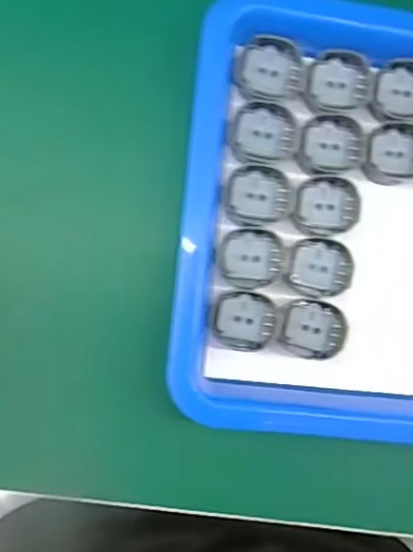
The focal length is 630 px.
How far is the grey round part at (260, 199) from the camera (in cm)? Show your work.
Edge pixels: (223, 195), (290, 195)
Actual span ≈ 2.8 cm
Span in pixels = 290 − 223 = 67 px
Distance from the camera = focal length × actual span / span in pixels = 630 × 2.8 / 67 = 26.3 cm
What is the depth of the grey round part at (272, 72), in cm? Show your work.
Edge pixels: (235, 69), (301, 69)
Actual span ≈ 2.7 cm
Span in pixels = 301 − 235 = 66 px
Distance from the camera = focal length × actual span / span in pixels = 630 × 2.7 / 66 = 25.8 cm
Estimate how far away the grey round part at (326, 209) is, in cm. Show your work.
Edge pixels: (294, 206), (360, 206)
Actual span ≈ 2.8 cm
Span in pixels = 360 − 294 = 66 px
Distance from the camera = focal length × actual span / span in pixels = 630 × 2.8 / 66 = 26.7 cm
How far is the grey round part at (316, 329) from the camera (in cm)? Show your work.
Edge pixels: (279, 332), (347, 332)
Actual span ≈ 2.9 cm
Span in pixels = 347 − 279 = 68 px
Distance from the camera = focal length × actual span / span in pixels = 630 × 2.9 / 68 = 26.9 cm
